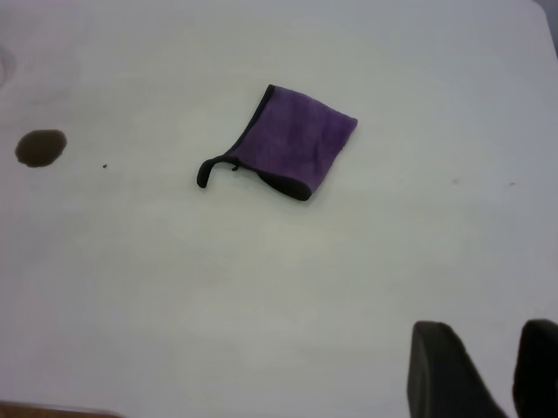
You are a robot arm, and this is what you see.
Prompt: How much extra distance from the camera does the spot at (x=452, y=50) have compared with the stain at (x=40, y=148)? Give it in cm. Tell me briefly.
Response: That's about 8.9 centimeters.

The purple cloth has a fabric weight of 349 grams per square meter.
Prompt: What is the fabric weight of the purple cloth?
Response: 349 grams per square meter

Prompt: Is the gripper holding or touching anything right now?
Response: No, nothing.

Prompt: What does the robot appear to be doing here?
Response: It may be about to wipe a spill off the white surface, though it hasn't started.

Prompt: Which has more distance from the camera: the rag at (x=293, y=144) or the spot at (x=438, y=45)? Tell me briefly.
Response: That would be the spot at (x=438, y=45).

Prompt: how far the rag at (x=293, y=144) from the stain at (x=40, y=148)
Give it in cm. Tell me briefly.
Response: About 26.9 centimeters.

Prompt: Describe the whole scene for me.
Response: A folded purple cloth with black edging lies on a white, table-like surface. To its left is a dark brown spot with a much smaller speck beside it, and a few faint marks show on the right. Two dark gripper fingers reach in from the lower right corner.

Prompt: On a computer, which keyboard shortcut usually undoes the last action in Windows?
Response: Ctrl+Z

